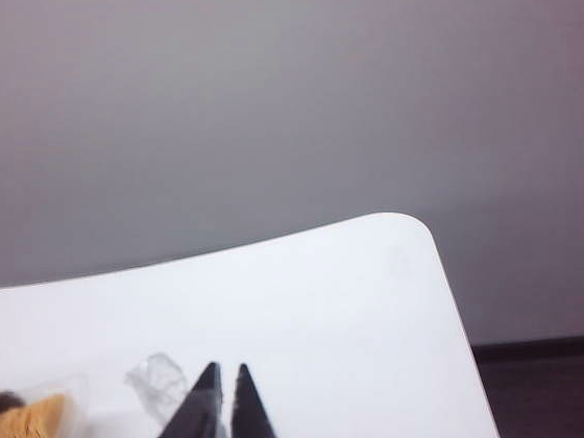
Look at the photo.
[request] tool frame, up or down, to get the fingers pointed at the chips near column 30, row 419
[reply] It's down.
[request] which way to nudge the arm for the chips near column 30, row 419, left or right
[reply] From what I can see, left.
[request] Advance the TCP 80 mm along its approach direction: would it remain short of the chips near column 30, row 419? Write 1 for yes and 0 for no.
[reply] 1
